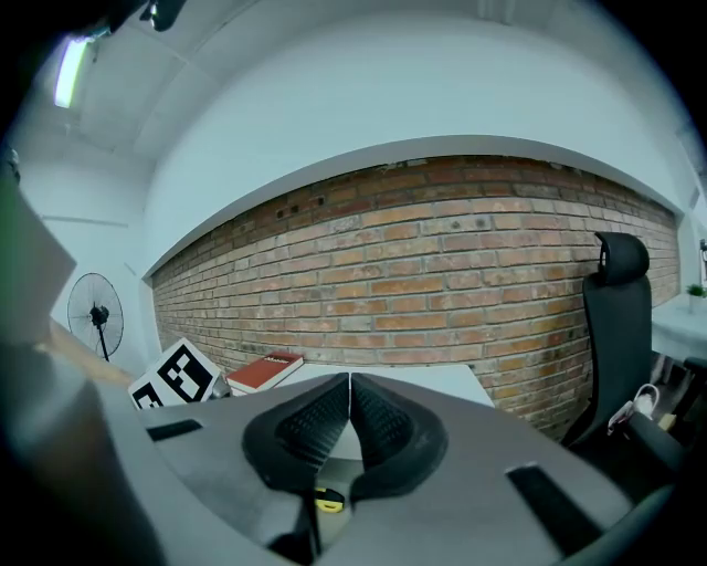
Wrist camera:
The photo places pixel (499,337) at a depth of 41.5 cm.
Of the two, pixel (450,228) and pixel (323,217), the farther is pixel (323,217).
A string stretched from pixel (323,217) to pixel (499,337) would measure 71.5 cm.
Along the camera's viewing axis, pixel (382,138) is 36.2 cm out.
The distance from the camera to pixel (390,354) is 51.7 cm.
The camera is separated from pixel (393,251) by 50.4 cm.
